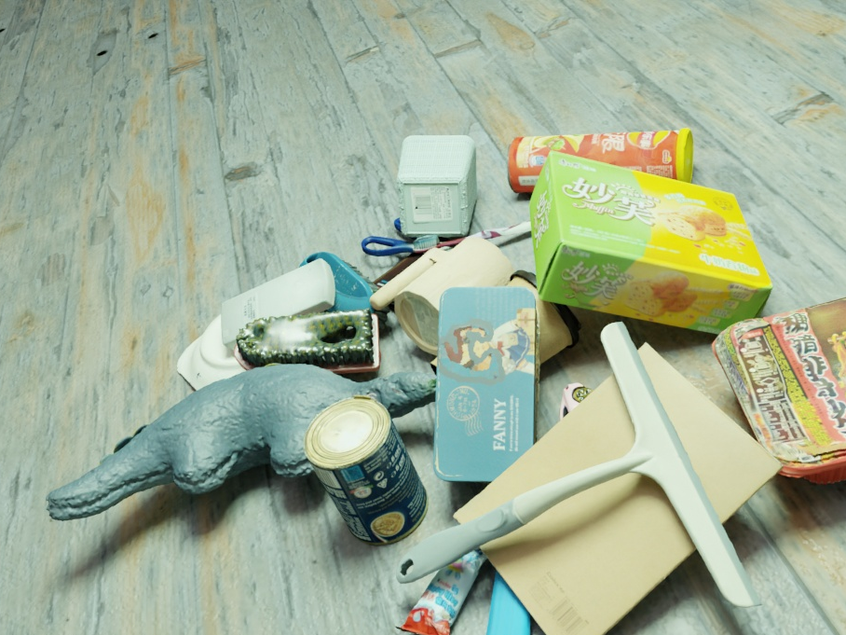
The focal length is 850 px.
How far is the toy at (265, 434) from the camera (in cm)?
79.3
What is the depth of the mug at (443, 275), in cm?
88.5
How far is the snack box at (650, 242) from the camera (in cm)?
82.4
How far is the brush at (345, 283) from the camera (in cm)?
94.2
